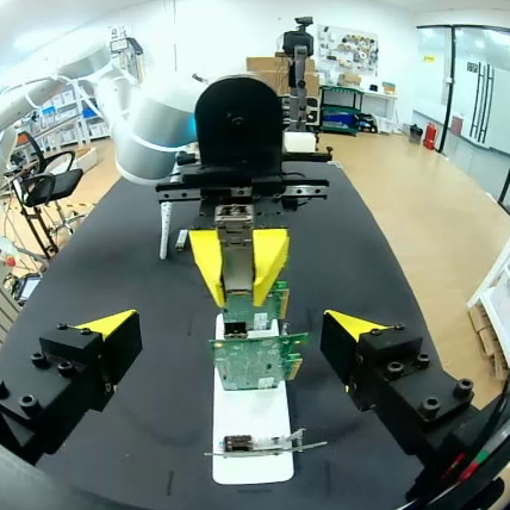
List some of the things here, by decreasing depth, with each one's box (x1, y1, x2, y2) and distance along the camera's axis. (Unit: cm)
cardboard box: [338, 73, 361, 87], 324.6 cm
red fire extinguisher: [423, 123, 436, 150], 305.1 cm
cardboard box: [254, 70, 319, 98], 283.2 cm
cardboard box: [247, 57, 316, 73], 282.7 cm
black office chair: [19, 131, 85, 251], 133.8 cm
metal bracket: [214, 204, 255, 293], 11.6 cm

